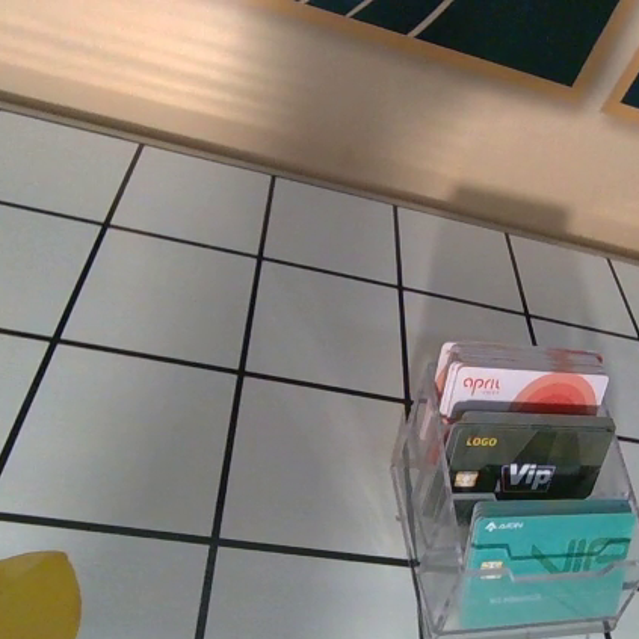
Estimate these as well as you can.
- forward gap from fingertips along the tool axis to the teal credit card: 5.5 in
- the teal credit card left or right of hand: right
